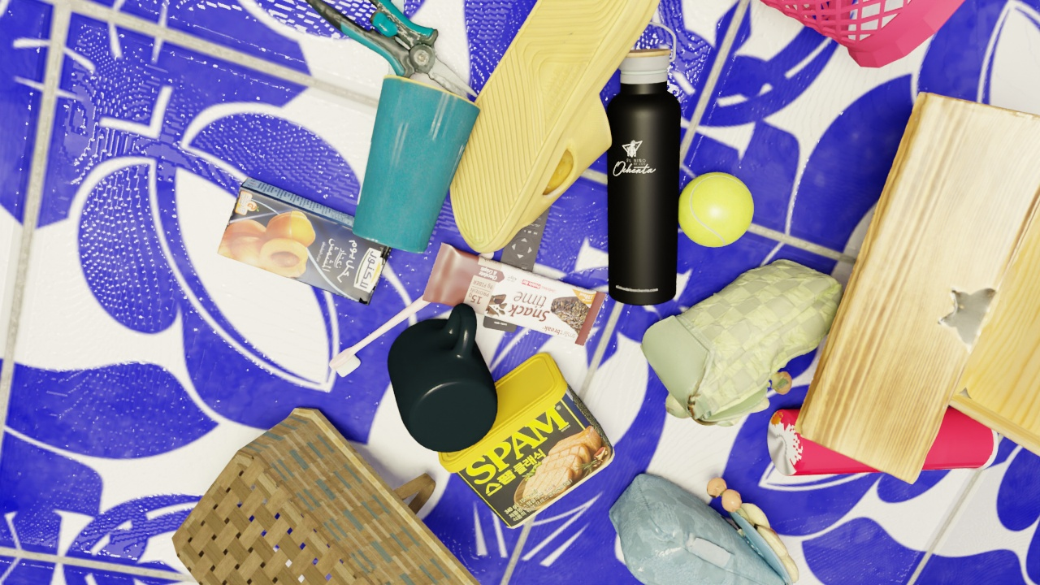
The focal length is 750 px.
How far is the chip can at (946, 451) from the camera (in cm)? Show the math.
Edges: (768, 442), (996, 441)
Physical span across the view ≈ 23.8 cm
Apparent span = √((996 − 768)² + (442 − 441)²) = 228 px
Distance from the camera = focal length × physical span / apparent span = 750 × 23.8 / 228 = 78.3 cm
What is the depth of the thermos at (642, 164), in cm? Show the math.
Edges: (654, 23), (652, 305)
Physical span across the view ≈ 24.0 cm
Apparent span = √((654 − 652)² + (305 − 23)²) = 282 px
Distance from the camera = focal length × physical span / apparent span = 750 × 24.0 / 282 = 63.8 cm
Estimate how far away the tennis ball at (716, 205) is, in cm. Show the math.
Edges: (678, 209), (754, 209)
Physical span across the view ≈ 6.6 cm
Apparent span = 754 − 678 = 76 px
Distance from the camera = focal length × physical span / apparent span = 750 × 6.6 / 76 = 65.1 cm
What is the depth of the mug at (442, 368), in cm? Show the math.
Edges: (425, 319), (460, 450)
Physical span across the view ≈ 11.7 cm
Apparent span = √((460 − 425)² + (450 − 319)²) = 136 px
Distance from the camera = focal length × physical span / apparent span = 750 × 11.7 / 136 = 64.5 cm
